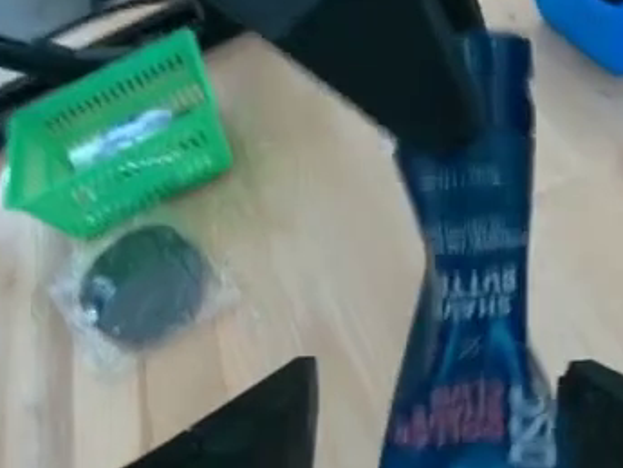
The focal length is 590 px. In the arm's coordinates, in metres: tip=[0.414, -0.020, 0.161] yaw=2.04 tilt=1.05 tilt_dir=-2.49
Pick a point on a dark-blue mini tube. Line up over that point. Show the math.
Dark-blue mini tube: pixel (470, 293)
Going straight down, the gripper lands at: (447, 399)
Gap right in the image ≈ 0.008 m
Gap up in the image ≈ 0.016 m
Image right, in the arm's axes = (cos(yaw), sin(yaw)) = (cos(2.04), sin(2.04)) = (-0.452, 0.892)
Image up, in the arm's axes = (-sin(yaw), cos(yaw)) = (-0.892, -0.452)
Move = gap right * image right + gap up * image up = 0.008 * (-0.452, 0.892) + 0.016 * (-0.892, -0.452) = (-0.018, 0.000) m
Goal = tip + move = (0.414, -0.020) + (-0.018, 0.000) = (0.396, -0.020) m
Distance to move = sqrt((-0.018)^2 + 0.000^2) = 0.018 m
Lined up already (within 0.02 m)? 0.018 < 0.02, so yes
